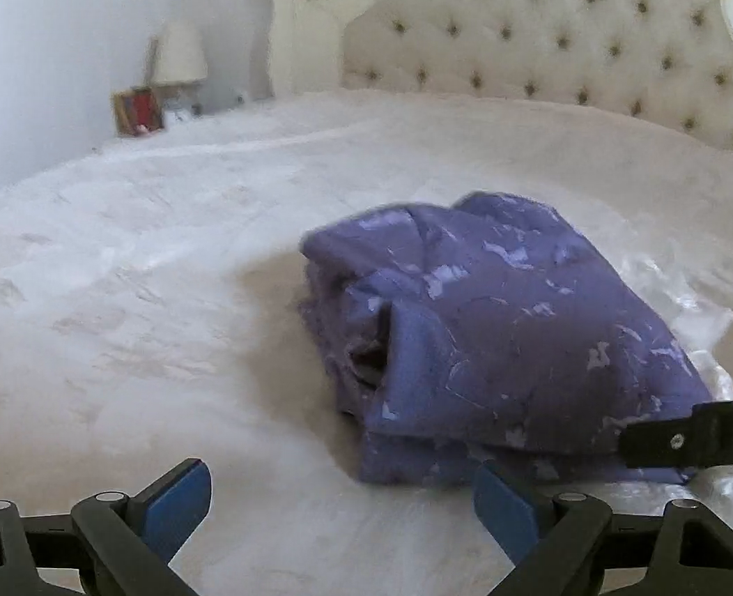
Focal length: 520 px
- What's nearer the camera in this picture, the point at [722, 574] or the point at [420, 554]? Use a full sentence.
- Of the two, the point at [722, 574] and the point at [420, 554], the one nearest the camera is the point at [722, 574].
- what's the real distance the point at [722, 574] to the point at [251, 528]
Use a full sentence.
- Measured in 3D, the distance from the point at [722, 574] to the point at [251, 528] is 18.0 cm.
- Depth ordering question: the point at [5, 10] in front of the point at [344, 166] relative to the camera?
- No.
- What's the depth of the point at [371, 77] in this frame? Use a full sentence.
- In camera coordinates, the point at [371, 77] has a depth of 146.1 cm.
